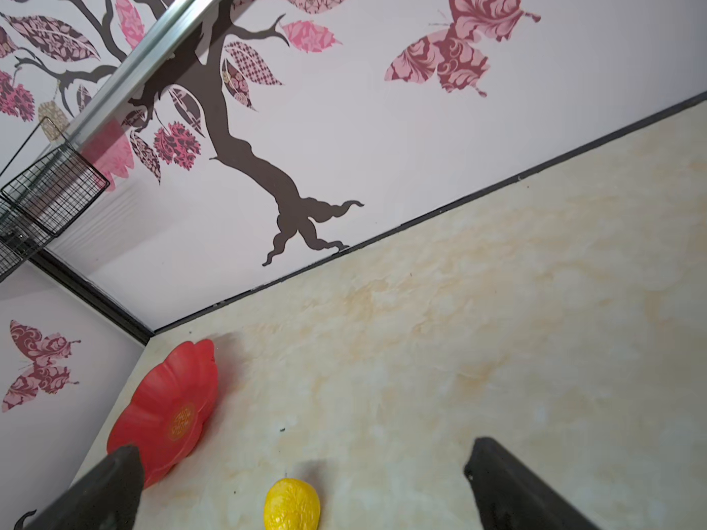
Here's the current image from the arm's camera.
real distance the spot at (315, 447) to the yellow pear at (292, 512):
8.5 cm
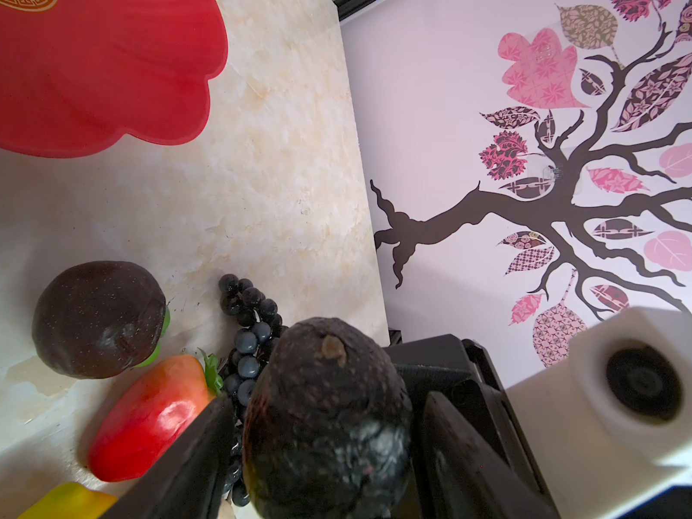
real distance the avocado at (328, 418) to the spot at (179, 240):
21.9 cm
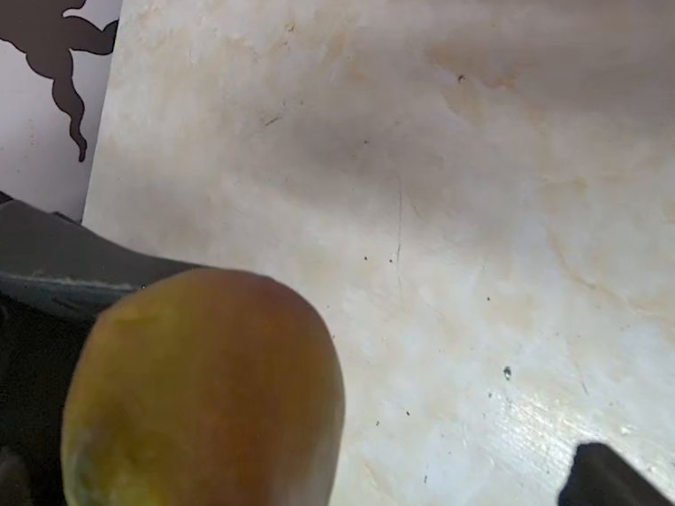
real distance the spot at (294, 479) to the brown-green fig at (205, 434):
1.8 cm
